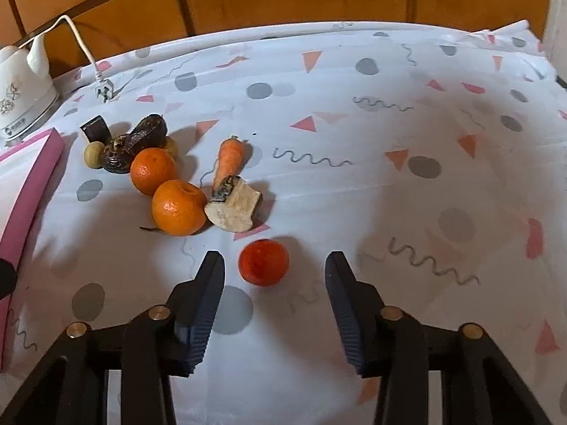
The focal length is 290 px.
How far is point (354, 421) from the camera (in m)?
0.101
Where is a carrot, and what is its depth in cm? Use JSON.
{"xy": [232, 147], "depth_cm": 23.9}
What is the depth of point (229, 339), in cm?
14.2
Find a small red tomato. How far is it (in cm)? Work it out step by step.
Position in the image: (263, 260)
Endpoints: (238, 262), (288, 262)
Size in pixels = 288 − 238 = 50 px
True size ≈ 2.9 cm
Depth = focal length × true size / size in pixels = 290 × 2.9 / 50 = 16.8 cm
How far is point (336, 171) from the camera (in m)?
0.228
